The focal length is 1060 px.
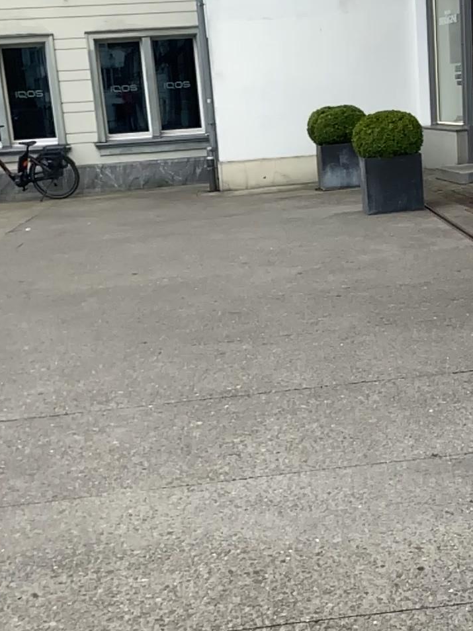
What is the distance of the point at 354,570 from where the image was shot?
308 centimetres

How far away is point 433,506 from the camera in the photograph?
3464 millimetres

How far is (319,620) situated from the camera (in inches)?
111

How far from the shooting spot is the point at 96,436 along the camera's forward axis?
461cm

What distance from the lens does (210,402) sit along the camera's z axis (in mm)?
4935

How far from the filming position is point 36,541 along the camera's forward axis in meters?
3.56
